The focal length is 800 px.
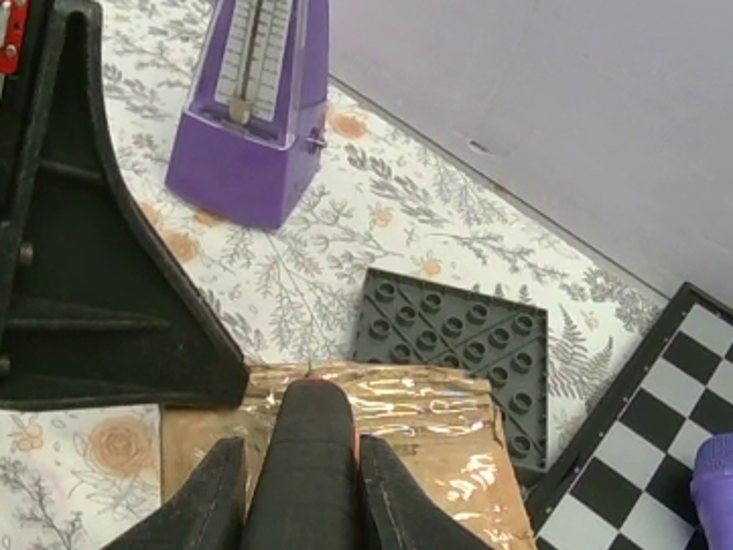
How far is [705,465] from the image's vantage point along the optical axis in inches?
18.33

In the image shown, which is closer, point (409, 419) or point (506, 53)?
point (409, 419)

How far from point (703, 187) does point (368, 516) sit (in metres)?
0.555

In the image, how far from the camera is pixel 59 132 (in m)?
0.181

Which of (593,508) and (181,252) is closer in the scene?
(593,508)

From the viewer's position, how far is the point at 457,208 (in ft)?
2.127

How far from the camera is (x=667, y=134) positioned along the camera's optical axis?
0.597 metres

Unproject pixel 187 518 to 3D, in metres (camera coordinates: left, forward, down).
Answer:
(0.023, 0.098, 0.031)

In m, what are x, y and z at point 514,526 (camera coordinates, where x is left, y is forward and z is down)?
(-0.043, 0.229, 0.073)

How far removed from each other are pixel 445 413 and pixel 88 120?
13.5cm

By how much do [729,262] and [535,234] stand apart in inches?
5.61

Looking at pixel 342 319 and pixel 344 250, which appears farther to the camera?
pixel 344 250

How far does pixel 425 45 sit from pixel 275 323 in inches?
11.48

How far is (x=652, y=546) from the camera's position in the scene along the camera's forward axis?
1.496ft

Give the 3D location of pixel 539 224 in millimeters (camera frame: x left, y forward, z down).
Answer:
(-141, 672, -40)

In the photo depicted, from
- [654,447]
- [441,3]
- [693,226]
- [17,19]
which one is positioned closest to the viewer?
[17,19]

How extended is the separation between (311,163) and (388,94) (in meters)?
0.149

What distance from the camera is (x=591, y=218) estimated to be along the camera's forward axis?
2.182ft

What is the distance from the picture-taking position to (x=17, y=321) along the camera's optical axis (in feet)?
0.614

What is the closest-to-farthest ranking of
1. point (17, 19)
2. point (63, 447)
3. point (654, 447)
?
point (17, 19) < point (63, 447) < point (654, 447)

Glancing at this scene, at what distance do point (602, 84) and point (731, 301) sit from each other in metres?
0.191

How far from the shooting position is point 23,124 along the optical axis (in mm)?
172

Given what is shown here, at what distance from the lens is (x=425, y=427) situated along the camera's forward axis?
0.799 ft
